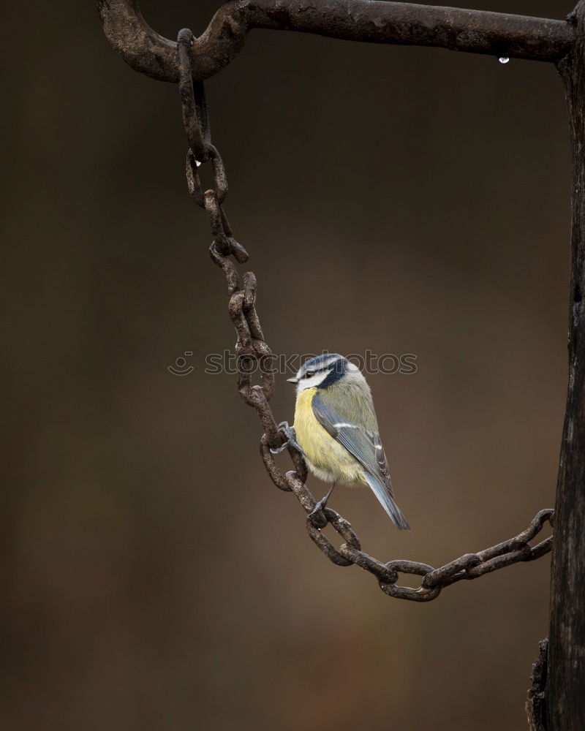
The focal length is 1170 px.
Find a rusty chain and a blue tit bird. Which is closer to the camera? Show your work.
Rusty chain: pixel (264, 392), depth ≈ 57.0 cm
Blue tit bird: pixel (341, 429), depth ≈ 70.5 cm
Comparison: 57.0 < 70.5
Closer: rusty chain
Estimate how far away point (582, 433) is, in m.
0.54
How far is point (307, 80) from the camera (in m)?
0.84
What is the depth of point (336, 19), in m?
0.55
